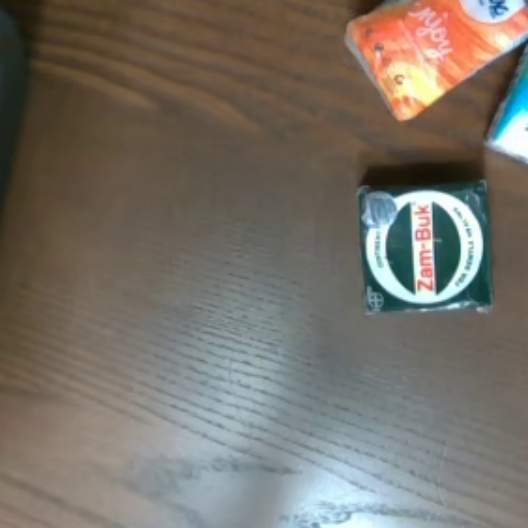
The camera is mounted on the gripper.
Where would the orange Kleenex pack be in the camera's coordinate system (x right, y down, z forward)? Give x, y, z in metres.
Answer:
(0.089, -0.105, 0.269)
